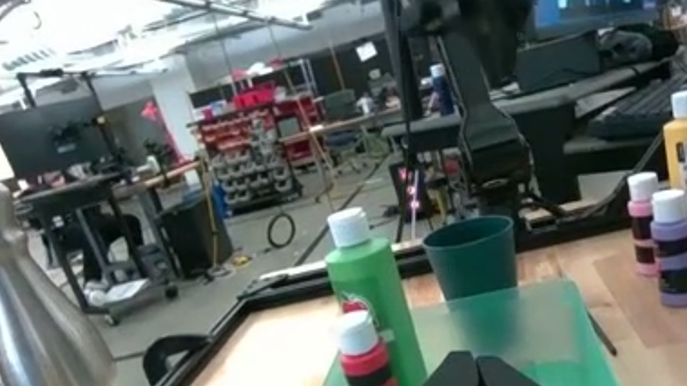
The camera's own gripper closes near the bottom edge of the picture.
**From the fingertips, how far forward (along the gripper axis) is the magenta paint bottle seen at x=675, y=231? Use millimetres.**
372 millimetres

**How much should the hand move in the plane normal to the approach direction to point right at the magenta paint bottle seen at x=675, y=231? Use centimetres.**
19.9 centimetres to the right; 7.5 centimetres down

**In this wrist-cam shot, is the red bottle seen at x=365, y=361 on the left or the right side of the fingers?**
left

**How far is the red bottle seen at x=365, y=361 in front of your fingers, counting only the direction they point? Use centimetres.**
27.4 centimetres

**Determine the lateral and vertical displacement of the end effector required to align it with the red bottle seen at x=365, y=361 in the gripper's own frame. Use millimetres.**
50 millimetres to the left; 144 millimetres down

